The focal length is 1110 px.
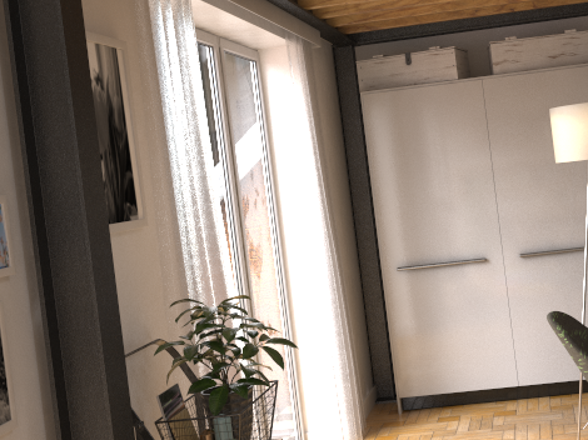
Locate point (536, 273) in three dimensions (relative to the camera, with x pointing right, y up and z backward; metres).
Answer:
(1.46, -0.33, -6.63)

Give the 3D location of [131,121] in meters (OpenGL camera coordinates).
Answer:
(-0.49, 0.30, -3.46)

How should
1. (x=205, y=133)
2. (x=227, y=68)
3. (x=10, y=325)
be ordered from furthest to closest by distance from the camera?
(x=227, y=68) → (x=205, y=133) → (x=10, y=325)

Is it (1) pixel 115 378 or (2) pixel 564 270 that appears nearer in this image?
(1) pixel 115 378

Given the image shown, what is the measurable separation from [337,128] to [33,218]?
455cm

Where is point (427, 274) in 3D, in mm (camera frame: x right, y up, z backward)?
(816, -334, -6767)

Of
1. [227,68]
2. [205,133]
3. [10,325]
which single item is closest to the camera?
[10,325]

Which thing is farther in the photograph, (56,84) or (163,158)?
(163,158)

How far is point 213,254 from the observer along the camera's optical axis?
13.0 ft

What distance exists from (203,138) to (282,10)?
5.19 ft

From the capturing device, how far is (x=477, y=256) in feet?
22.0

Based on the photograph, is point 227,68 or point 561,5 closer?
point 227,68

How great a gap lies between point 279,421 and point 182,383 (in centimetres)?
226

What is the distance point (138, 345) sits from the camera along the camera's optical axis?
11.1 ft

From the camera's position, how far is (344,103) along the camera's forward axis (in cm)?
731

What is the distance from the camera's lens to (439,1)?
5937mm

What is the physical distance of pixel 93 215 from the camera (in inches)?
107

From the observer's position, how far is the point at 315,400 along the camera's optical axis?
6.26 meters

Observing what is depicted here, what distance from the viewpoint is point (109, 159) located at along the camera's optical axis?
326 cm

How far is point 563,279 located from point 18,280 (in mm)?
4519

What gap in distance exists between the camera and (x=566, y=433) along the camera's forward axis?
582 cm

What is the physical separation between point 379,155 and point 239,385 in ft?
12.3

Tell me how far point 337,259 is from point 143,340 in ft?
9.54
